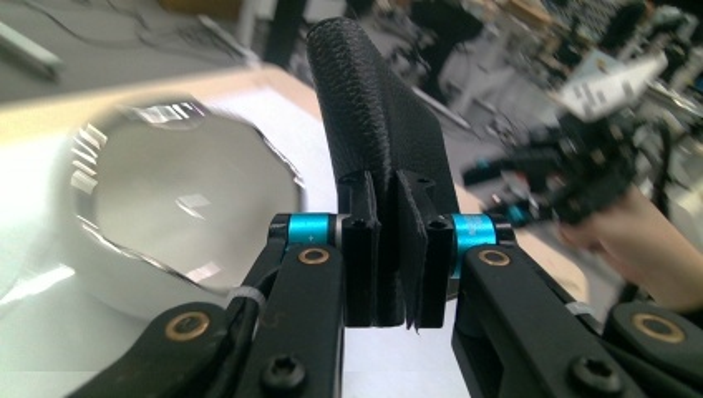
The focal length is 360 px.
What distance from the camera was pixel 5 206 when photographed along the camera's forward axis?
0.247m

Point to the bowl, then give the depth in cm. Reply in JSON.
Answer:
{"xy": [178, 206], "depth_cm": 22.0}

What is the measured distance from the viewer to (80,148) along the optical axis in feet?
0.558

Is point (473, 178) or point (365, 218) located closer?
point (365, 218)

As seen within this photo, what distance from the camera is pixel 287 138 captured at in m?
0.441

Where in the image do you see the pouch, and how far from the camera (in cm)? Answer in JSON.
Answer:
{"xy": [377, 131], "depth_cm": 12.2}

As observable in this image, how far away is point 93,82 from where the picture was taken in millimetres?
1401

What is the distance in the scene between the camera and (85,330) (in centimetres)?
19.6

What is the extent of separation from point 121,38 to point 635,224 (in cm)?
211.4

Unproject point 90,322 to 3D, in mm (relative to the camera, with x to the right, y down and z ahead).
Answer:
(-147, 69, 200)

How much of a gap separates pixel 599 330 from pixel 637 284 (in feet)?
1.218

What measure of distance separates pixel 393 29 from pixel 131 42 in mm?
1785

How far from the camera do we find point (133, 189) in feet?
0.621

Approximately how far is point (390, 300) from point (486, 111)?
285.5 cm

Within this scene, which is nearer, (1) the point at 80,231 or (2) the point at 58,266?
(1) the point at 80,231

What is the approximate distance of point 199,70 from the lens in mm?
1774

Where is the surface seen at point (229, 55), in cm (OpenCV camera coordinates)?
(-68.9, -81.0, 202.3)

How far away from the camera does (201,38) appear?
204.3cm

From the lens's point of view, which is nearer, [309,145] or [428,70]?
[309,145]
